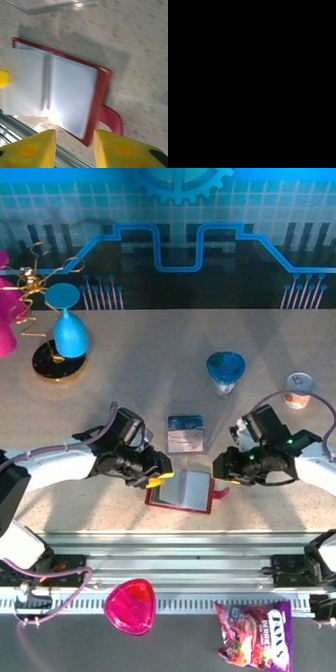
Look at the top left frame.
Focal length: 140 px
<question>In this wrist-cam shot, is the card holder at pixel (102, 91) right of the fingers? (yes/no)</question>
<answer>Yes.</answer>
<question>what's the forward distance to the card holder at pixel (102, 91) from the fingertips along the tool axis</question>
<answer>Along the gripper's pointing direction, the card holder at pixel (102, 91) lies ahead of the fingertips by 2.2 inches.</answer>
